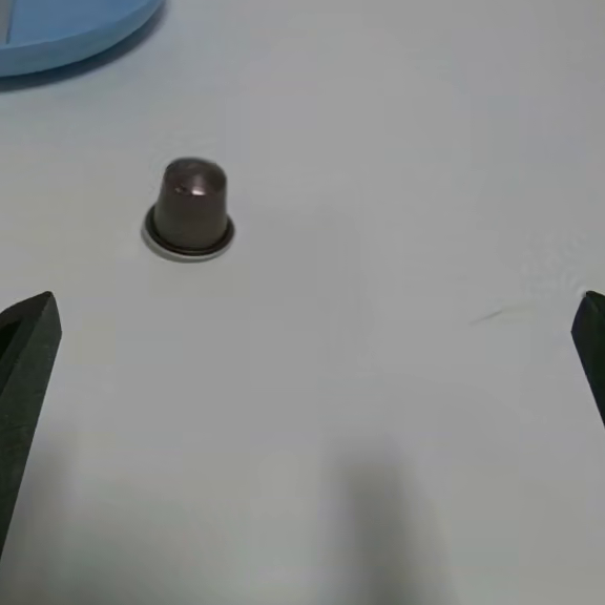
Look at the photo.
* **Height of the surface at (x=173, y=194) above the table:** 0.026 m
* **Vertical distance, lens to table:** 0.188 m
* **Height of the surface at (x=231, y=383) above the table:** 0.000 m
